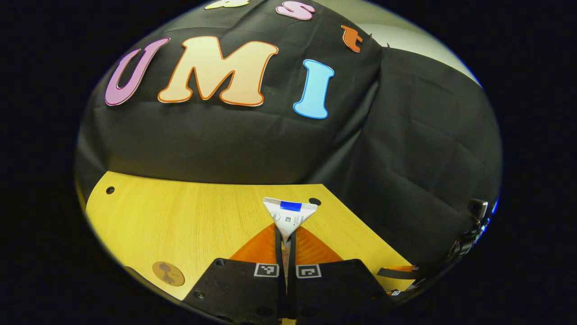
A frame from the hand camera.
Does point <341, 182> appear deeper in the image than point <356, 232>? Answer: Yep.
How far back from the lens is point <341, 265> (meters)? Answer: 0.062
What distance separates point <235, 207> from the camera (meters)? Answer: 0.437
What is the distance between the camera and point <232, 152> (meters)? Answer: 0.481
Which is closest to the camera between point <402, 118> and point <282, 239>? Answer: point <282, 239>
